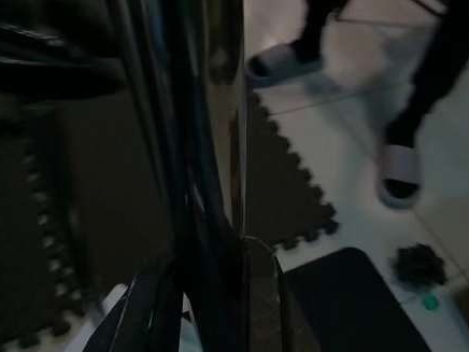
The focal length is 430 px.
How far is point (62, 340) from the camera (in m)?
0.69
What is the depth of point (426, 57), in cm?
89.4
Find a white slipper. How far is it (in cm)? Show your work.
Position in the image: (280, 60)
Opposite edges: (277, 45), (287, 79)
Size in the image = √((287 - 277)² + (79 - 45)²) = 35 px
Physical size ≈ 8.8 cm
Depth = focal length × physical size / size in the image = 430 × 8.8 / 35 = 108.1 cm
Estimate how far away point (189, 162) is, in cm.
7.4
